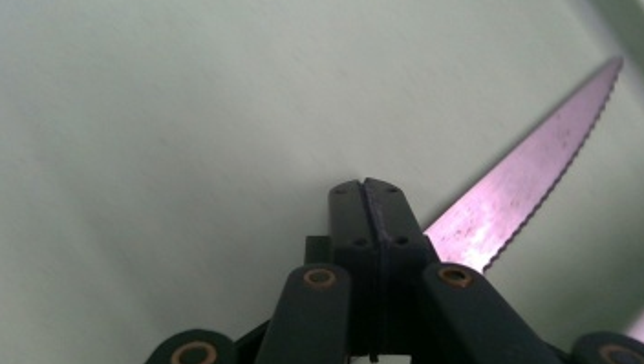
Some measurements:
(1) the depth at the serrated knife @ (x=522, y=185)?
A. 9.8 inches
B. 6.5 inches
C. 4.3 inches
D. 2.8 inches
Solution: C. 4.3 inches
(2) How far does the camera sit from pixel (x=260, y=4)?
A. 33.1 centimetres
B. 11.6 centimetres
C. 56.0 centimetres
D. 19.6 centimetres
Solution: B. 11.6 centimetres
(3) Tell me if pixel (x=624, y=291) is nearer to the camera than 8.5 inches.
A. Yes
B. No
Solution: A. Yes
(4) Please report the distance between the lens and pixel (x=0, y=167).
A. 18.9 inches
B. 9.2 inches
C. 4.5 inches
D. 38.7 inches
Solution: C. 4.5 inches
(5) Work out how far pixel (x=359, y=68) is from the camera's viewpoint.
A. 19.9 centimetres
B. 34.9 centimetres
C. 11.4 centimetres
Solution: C. 11.4 centimetres
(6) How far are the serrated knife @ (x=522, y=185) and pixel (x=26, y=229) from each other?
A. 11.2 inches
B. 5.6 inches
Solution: B. 5.6 inches
